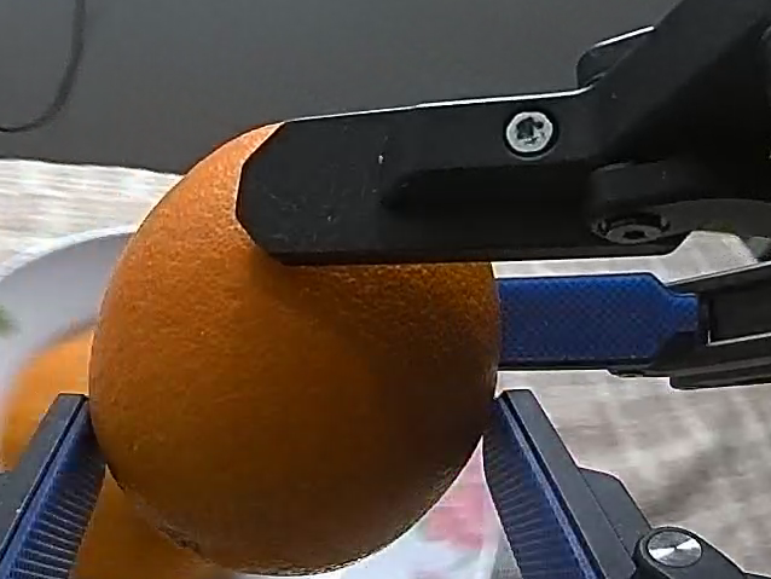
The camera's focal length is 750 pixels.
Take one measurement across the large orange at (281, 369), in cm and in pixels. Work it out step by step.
Real span ≈ 5.9 cm
Edge pixels: (116, 267), (453, 477)
Apparent span = √((453 - 116)² + (477 - 267)²) = 397 px
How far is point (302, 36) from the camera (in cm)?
62.2
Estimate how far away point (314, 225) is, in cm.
9.1
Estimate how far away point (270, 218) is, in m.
0.095
